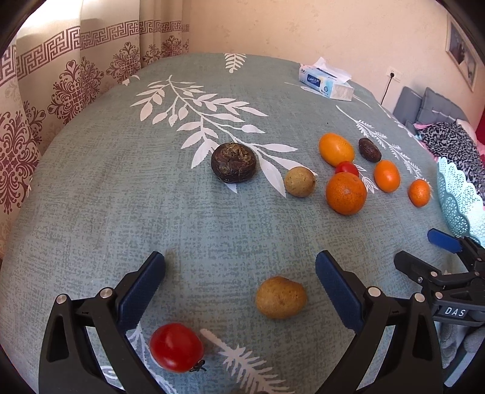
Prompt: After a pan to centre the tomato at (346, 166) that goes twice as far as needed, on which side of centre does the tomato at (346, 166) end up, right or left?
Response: left

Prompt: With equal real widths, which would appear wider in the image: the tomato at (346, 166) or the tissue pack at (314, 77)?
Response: the tomato

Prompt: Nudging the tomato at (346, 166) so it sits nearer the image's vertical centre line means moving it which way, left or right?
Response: left

